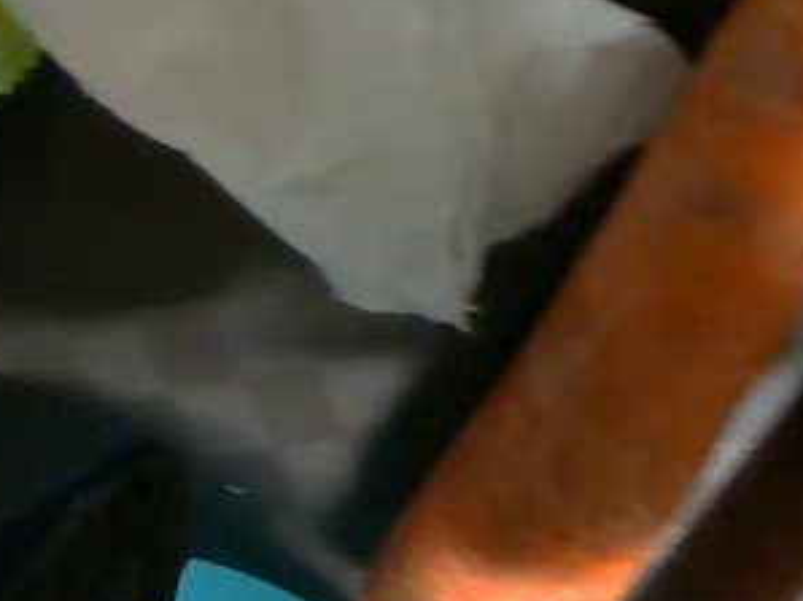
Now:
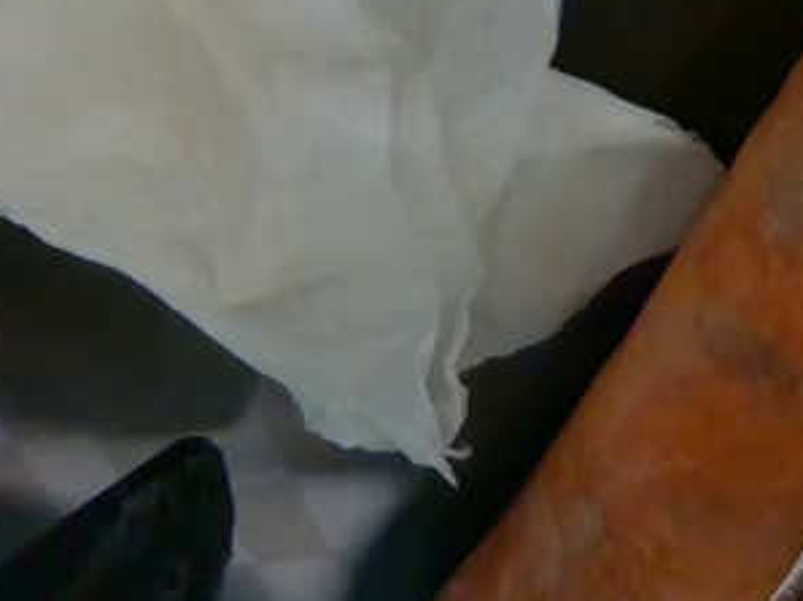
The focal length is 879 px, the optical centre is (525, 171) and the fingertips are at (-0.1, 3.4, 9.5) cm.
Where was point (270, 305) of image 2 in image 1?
[313, 184]
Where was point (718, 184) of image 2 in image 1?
[687, 77]
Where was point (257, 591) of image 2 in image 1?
[277, 472]
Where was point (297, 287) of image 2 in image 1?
[339, 165]
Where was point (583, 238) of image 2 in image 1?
[580, 123]
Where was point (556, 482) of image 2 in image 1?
[553, 329]
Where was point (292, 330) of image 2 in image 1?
[330, 206]
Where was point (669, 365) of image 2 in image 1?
[649, 216]
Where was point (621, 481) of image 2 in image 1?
[609, 316]
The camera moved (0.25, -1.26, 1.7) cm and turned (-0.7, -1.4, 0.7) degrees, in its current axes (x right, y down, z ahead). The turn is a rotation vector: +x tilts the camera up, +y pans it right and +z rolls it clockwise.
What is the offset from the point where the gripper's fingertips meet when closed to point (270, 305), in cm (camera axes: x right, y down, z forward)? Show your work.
Same point in image 1: (313, 184)
Lens distortion: small
Without the rotation = (313, 184) rotated by (0.7, 1.4, -0.7) degrees = (336, 176)
Shift in y = 176 - 305 = -129 px
Pixels from centre = 176 - 171 = 5 px
Depth = (focal length * move down - pixels from centre * move ahead) / shift = (879 * (-1.26) - 5 * 1.7) / (-129) = (-1107.54 - 8.5) / (-129) = -1116.04 / (-129) = 8.7 cm
Right of the camera = (x - centre x) * depth / focal length = (270 - 525) * 8.7 / 879 = -2.5 cm
Down from the camera = (y - centre y) * depth / focal length = (305 - 171) * 8.7 / 879 = 1.3 cm
Offset = (right, down, depth) - fingertips = (-2.5, 1.3, 8.7) - (-0.1, 3.4, 9.5) = (-2.4, -2.1, -0.8) cm
Between the fingers? no
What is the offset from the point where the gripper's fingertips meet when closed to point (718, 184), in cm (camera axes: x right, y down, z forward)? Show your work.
Same point in image 1: (687, 77)
Lens distortion: small
Without the rotation = (687, 77) rotated by (0.7, 1.4, -0.7) degrees = (708, 64)
Shift in y = 64 - 184 = -120 px
Pixels from centre = 64 - 171 = -107 px
Depth = (focal length * move down - pixels from centre * move ahead) / shift = (879 * (-1.26) - (-107) * 1.7) / (-120) = (-1107.54 - (-181.9)) / (-120) = -925.64 / (-120) = 7.7 cm
Right of the camera = (x - centre x) * depth / focal length = (718 - 525) * 7.7 / 879 = 1.7 cm
Down from the camera = (y - centre y) * depth / focal length = (184 - 171) * 7.7 / 879 = 0.1 cm
Offset = (right, down, depth) - fingertips = (1.7, 0.1, 7.7) - (-0.1, 3.4, 9.5) = (1.8, -3.3, -1.8) cm
Between the fingers? no
